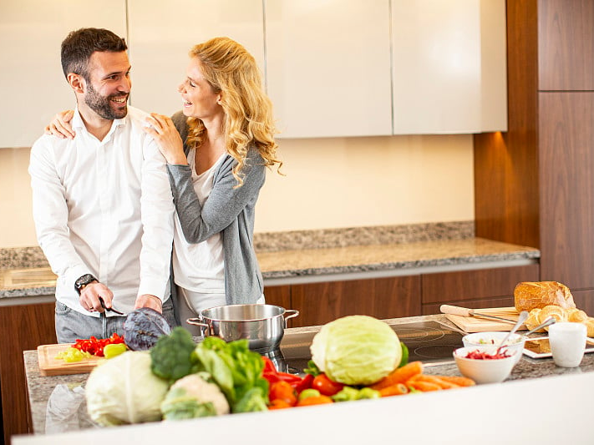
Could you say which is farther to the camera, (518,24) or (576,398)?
(518,24)

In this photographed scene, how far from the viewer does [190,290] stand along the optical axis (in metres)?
2.57

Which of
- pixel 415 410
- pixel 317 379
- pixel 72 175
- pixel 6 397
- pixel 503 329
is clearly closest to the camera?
pixel 415 410

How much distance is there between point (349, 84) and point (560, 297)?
1.87 m

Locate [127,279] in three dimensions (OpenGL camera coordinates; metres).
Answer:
(-0.57, -0.19, -2.57)

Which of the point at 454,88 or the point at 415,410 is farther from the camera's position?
the point at 454,88

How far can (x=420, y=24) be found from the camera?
3.74m

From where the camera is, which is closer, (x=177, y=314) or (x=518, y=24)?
(x=177, y=314)

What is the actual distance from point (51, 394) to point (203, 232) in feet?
3.09

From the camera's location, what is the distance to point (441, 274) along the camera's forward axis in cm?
358

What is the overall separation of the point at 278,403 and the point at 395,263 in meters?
2.25

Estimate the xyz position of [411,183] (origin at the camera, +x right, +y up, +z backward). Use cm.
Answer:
(64, 22, -422)

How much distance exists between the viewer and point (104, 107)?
8.09 ft

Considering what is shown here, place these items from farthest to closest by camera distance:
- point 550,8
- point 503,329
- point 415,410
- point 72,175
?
point 550,8 > point 72,175 > point 503,329 > point 415,410

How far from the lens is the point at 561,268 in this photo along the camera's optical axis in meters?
3.79

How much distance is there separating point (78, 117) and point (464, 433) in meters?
1.80

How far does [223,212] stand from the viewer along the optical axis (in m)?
2.47

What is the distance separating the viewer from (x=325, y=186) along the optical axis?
160 inches

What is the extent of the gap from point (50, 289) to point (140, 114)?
0.90 m

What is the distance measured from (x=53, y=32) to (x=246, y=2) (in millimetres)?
871

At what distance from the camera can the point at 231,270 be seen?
2.54 metres

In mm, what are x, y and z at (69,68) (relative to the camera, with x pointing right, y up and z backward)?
(-741, 501, -2478)

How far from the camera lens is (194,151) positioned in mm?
2663
